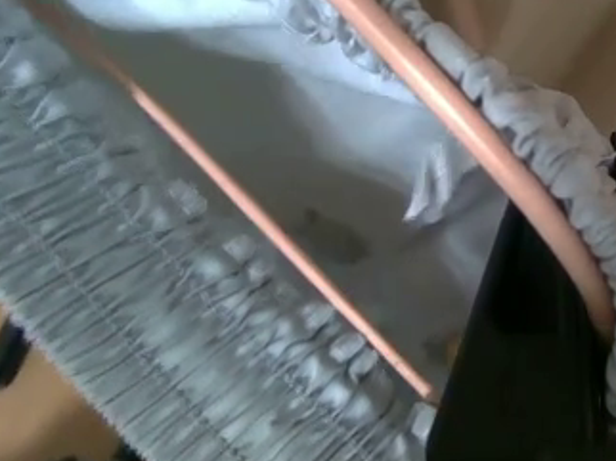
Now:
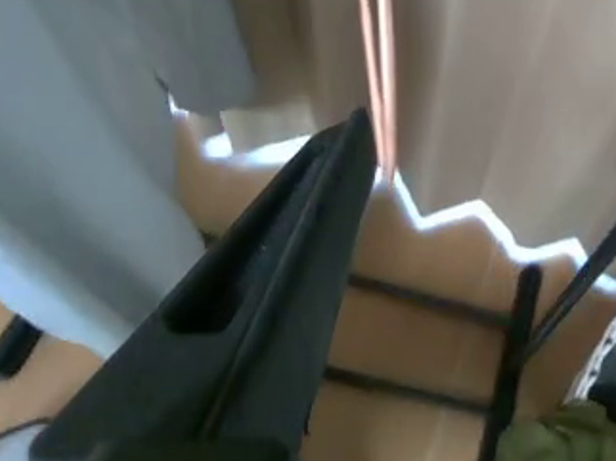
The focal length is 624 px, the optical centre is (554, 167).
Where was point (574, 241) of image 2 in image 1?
hidden
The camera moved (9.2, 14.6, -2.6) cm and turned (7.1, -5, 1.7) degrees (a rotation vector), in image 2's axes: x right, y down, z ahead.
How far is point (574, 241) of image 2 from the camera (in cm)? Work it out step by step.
Same point in image 1: hidden, so can't triangulate
Depth by eye ~ 112.5 cm
